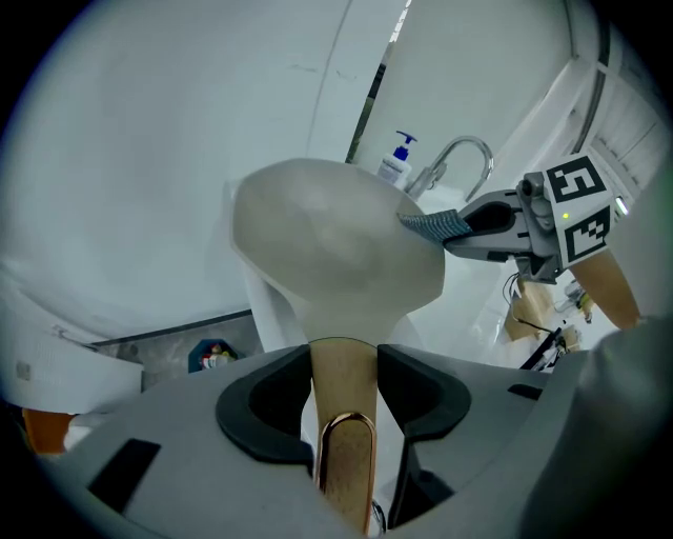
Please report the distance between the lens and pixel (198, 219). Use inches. 11.3 in
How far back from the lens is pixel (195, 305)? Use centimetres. 56.3 cm
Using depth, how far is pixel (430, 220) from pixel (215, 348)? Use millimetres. 958 mm
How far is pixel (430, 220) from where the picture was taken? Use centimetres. 15.9 cm
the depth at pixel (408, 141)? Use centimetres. 27.1 cm
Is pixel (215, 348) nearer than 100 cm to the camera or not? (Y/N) Y
